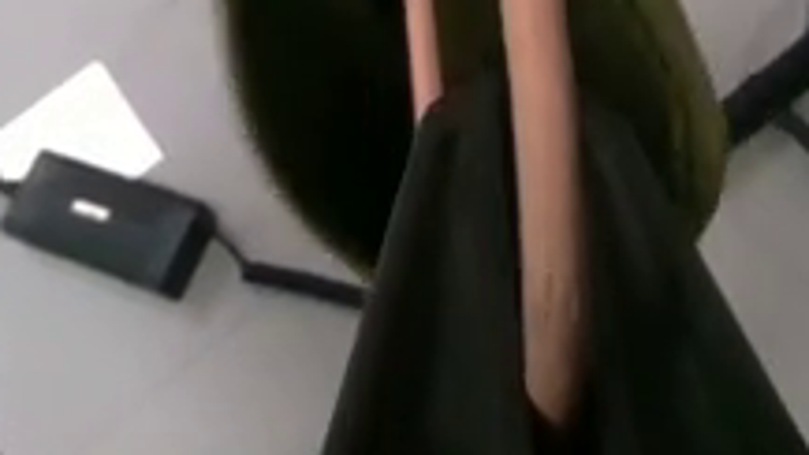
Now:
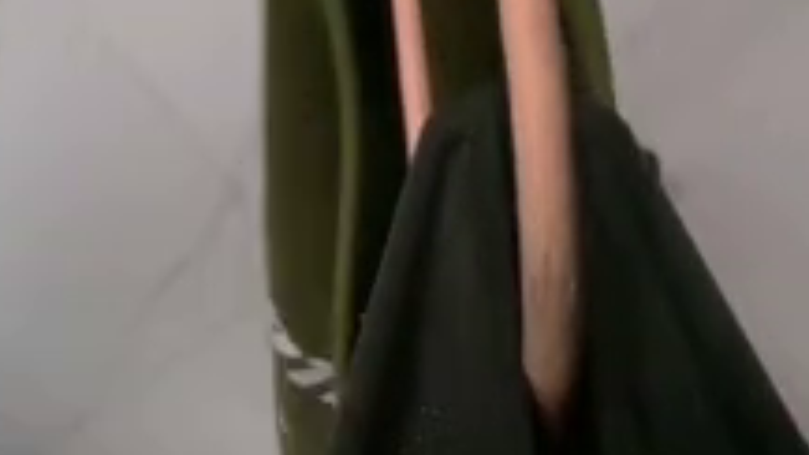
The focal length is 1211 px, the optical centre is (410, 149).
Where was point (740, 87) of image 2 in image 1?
out of view
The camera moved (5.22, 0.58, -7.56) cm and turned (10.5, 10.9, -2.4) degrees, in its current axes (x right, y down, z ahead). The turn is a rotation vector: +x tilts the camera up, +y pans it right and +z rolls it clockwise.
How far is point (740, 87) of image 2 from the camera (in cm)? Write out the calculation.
In image 1: out of view, so can't triangulate
Estimated depth ≈ 138.4 cm
